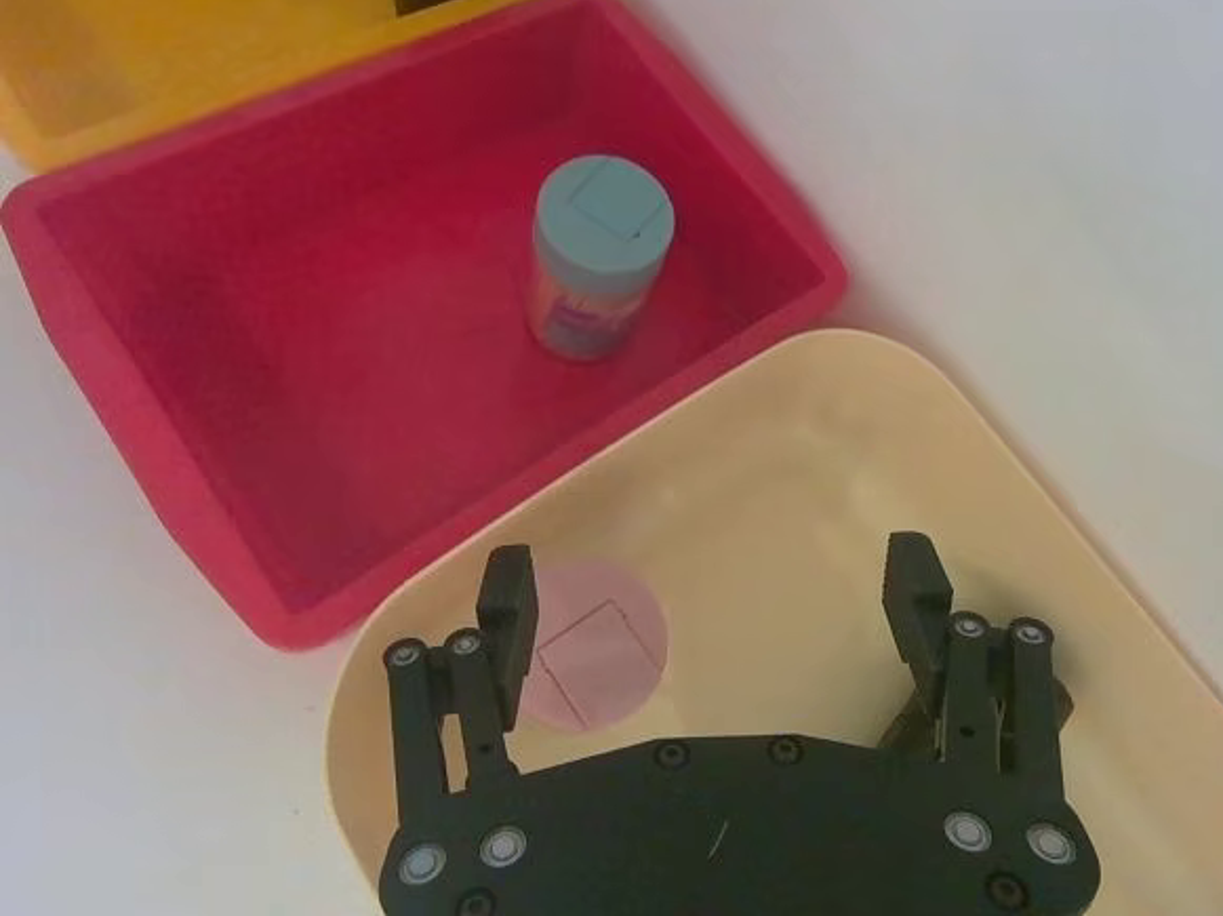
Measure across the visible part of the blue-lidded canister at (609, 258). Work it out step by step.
True size ≈ 4.5 cm
Edges: (536, 254), (662, 261)
Size in the image = √((662 − 536)² + (261 − 254)²) = 126 px
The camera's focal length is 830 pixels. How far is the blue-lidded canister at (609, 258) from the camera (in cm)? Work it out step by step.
Distance = focal length × true size ÷ size in the image = 830 × 4.5 ÷ 126 = 29.6 cm
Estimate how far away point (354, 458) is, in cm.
32.2
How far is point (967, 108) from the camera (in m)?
0.263
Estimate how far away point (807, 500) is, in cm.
36.0
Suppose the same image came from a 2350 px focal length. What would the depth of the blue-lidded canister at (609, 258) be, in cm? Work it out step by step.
Distance = focal length × true size ÷ size in the image = 2350 × 4.5 ÷ 126 = 83.9 cm
